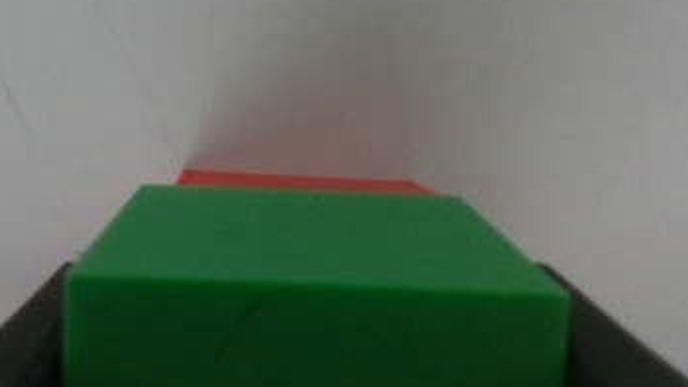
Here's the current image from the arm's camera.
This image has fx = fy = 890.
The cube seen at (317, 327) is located 2.6 cm from the end effector's fingertips.
